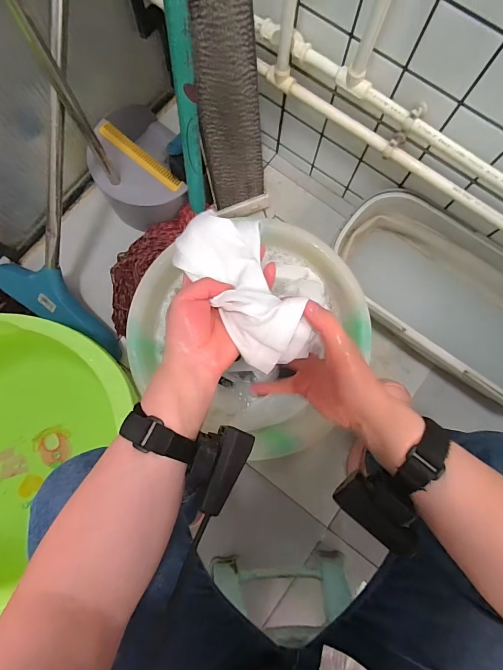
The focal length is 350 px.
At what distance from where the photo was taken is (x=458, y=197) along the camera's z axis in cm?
59.5

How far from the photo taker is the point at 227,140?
2.129ft

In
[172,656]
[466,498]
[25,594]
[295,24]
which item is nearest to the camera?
[25,594]

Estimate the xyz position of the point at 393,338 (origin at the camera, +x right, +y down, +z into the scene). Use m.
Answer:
(0.313, 0.009, 0.772)

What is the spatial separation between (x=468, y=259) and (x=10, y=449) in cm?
101.5

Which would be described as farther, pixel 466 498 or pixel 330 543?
pixel 330 543

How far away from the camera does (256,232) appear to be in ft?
1.153

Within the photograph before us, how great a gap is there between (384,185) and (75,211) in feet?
2.283

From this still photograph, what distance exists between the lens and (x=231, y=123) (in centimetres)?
62.4

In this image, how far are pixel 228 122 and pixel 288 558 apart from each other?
84.9 centimetres

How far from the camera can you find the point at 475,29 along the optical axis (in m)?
0.435

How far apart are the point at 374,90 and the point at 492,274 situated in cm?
44.4

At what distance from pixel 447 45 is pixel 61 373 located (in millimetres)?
877

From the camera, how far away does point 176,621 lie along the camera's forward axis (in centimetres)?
34.8

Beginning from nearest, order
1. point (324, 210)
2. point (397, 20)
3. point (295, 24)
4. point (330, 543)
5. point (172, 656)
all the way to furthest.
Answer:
point (172, 656) → point (397, 20) → point (295, 24) → point (330, 543) → point (324, 210)

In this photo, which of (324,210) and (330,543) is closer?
(330,543)

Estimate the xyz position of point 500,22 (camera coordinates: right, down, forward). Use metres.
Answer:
(0.294, -0.370, 0.413)

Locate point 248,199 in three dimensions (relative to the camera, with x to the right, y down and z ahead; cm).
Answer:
(-0.7, -30.8, 79.1)

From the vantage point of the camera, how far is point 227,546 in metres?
0.722

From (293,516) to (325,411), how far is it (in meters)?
0.508

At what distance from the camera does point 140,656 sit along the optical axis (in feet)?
1.050

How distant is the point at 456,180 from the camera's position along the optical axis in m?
0.619
